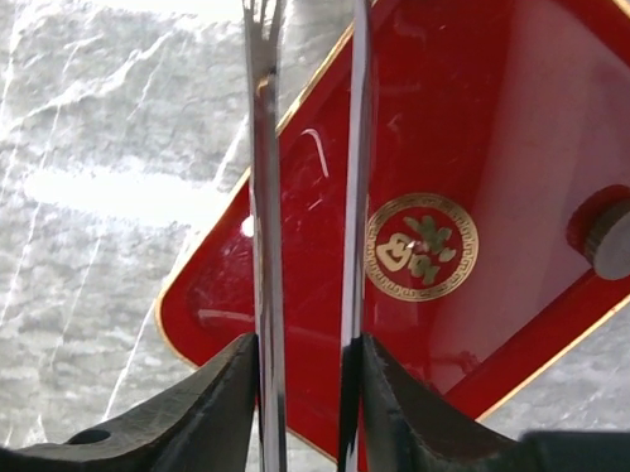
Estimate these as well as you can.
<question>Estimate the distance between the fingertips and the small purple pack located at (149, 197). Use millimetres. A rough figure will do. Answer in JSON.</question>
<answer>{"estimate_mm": null}</answer>
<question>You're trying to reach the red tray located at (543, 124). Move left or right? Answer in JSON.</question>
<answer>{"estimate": "right"}</answer>
